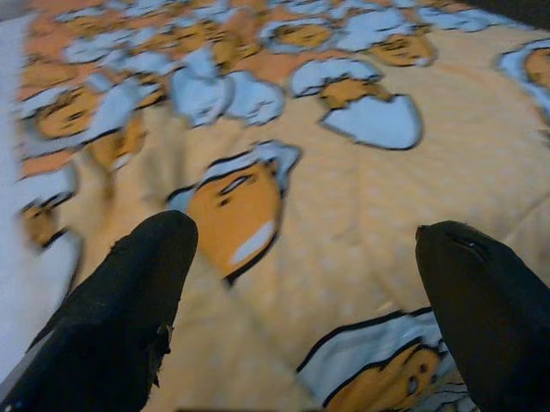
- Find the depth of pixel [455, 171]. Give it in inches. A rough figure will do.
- 15 in
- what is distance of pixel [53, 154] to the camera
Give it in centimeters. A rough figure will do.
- 44 cm
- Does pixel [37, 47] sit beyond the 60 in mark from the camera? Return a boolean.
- false
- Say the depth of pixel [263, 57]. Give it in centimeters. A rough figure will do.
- 60 cm
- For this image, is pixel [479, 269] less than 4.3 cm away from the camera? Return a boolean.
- false
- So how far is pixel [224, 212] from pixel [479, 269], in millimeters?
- 288 mm
